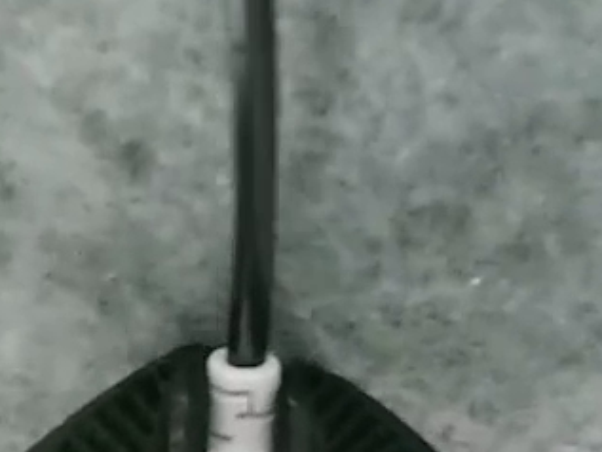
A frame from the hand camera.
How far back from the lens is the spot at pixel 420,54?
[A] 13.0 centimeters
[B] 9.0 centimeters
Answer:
[B] 9.0 centimeters
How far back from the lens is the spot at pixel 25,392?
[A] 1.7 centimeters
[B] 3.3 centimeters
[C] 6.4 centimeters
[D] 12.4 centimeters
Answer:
[D] 12.4 centimeters
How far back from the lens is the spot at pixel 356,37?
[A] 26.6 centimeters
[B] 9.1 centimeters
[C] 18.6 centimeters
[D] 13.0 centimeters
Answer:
[B] 9.1 centimeters
